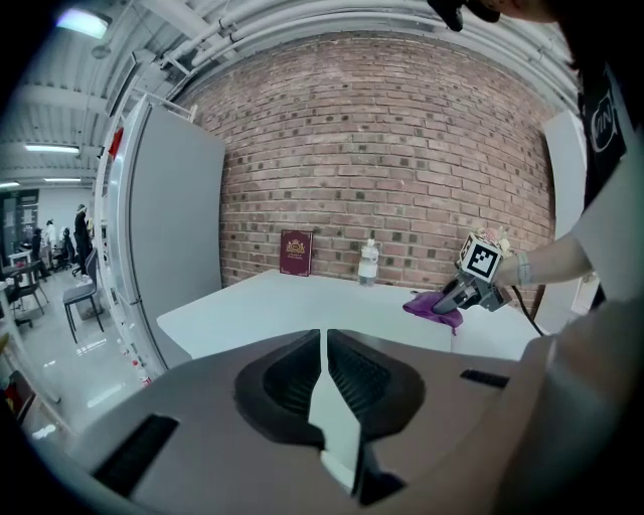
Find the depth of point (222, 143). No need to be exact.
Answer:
approx. 690 mm
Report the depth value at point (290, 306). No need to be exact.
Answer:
approx. 451 mm
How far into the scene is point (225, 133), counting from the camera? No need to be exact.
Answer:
approx. 778 mm
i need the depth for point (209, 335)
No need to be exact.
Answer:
approx. 271 mm
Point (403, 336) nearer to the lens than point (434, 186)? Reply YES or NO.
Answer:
YES
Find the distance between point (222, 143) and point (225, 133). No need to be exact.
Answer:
approx. 212 mm
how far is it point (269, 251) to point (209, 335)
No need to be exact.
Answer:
approx. 587 mm
